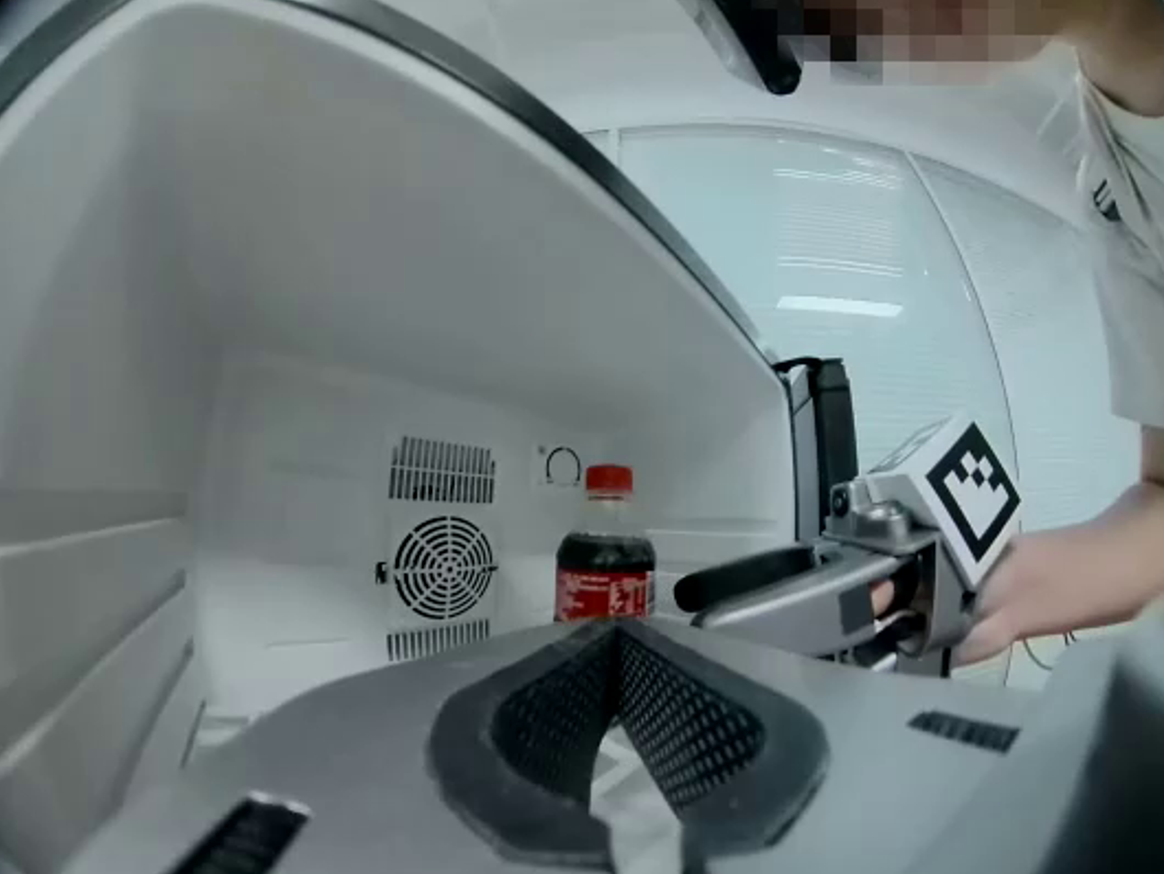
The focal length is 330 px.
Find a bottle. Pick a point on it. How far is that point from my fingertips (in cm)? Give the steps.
Where the fingertips would meet: at (638, 617), depth ≈ 11.0 cm
Bottle: at (602, 556), depth ≈ 18.4 cm
Ahead = object depth - fingertip depth = 18.4 - 11.0 = 7.4 cm
Right of the fingertips ≈ -1.6 cm
Down from the fingertips ≈ -0.1 cm
Total distance = sqrt(ahead^2 + right^2 + down^2) = sqrt(7.4^2 + (-1.6)^2 + (-0.1)^2) = 7.6 cm
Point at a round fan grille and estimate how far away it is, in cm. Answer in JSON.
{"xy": [438, 563], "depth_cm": 22.7}
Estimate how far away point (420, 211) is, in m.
0.09
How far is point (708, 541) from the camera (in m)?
0.28
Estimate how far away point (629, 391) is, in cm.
25.5
